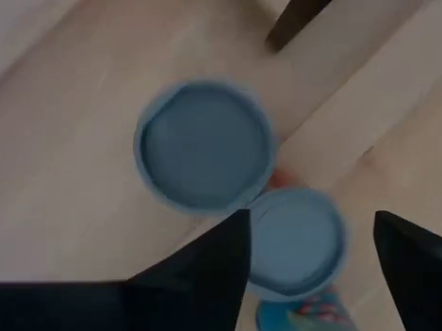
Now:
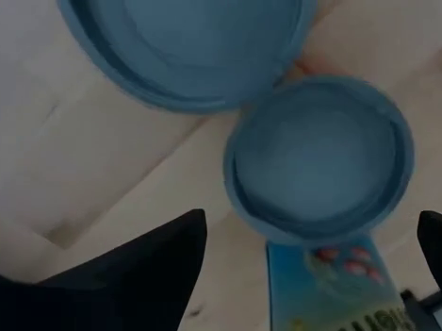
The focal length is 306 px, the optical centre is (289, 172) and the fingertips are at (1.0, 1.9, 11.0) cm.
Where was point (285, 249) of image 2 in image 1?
[273, 306]
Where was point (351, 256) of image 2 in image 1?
[322, 310]
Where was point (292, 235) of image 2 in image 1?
[278, 294]
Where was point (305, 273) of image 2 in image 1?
[289, 324]
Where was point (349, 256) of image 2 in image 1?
[319, 310]
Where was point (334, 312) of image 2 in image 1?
out of view
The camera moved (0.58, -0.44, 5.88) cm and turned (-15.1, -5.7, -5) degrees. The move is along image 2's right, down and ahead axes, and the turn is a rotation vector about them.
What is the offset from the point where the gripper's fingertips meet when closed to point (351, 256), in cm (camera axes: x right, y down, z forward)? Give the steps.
Same point in image 1: (322, 310)
Lens distortion: small
Corrected for the turn = (322, 310) rotated by (15.1, 5.7, 5) degrees = (341, 226)
Parallax in y = 226 − 256 = -30 px
Pixels from centre = 226 − 172 = 54 px
Depth = (focal length × move down − pixels from centre × move ahead) / parallax = (306 × (-0.44) − 54 × 5.88) / (-30) = (-134.64 − 317.52) / (-30) = -452.16 / (-30) = 15.1 cm
Right of the camera = (x − centre x) × depth / focal length = (351 − 289) × 15.1 / 306 = 3.1 cm
Down from the camera = (y − centre y) × depth / focal length = (256 − 172) × 15.1 / 306 = 4.1 cm
Offset = (right, down, depth) − fingertips = (3.1, 4.1, 15.1) − (1.0, 1.9, 11.0) = (2.1, 2.2, 4.1) cm
If I closed now, would that point be between the fingertips? no
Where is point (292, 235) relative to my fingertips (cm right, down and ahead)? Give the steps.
Same point in image 1: (278, 294)
Lens distortion: small
Corrected for the turn = (278, 294) rotated by (15.1, 5.7, 5) degrees = (302, 208)
Parallax in y = 208 − 235 = -27 px
Pixels from centre = 208 − 172 = 36 px
Depth = (focal length × move down − pixels from centre × move ahead) / parallax = (306 × (-0.44) − 36 × 5.88) / (-27) = (-134.64 − 211.68) / (-27) = -346.32 / (-27) = 12.8 cm
Right of the camera = (x − centre x) × depth / focal length = (292 − 289) × 12.8 / 306 = 0.1 cm
Down from the camera = (y − centre y) × depth / focal length = (235 − 172) × 12.8 / 306 = 2.6 cm
Offset = (right, down, depth) − fingertips = (0.1, 2.6, 12.8) − (1.0, 1.9, 11.0) = (-0.9, 0.7, 1.8) cm
If I closed now, would that point be between the fingertips? no
